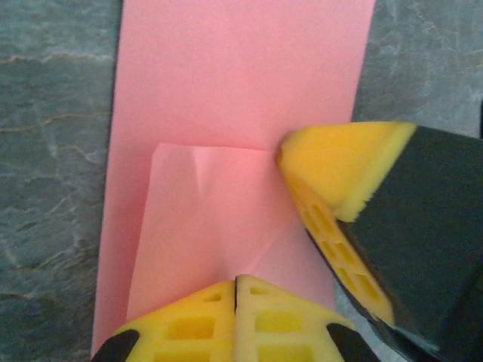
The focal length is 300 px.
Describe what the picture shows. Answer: Yellow and black gripper fingers reach in from the bottom and right over pink paper, which looks folded, on a grey stone-like surface.
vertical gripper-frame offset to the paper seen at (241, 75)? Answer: up: 2.4 inches
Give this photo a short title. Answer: Grippers over pink paper
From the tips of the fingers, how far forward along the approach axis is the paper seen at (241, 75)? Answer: about 1.1 inches
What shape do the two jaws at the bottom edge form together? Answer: They form a triangle-like peak pointing upward.
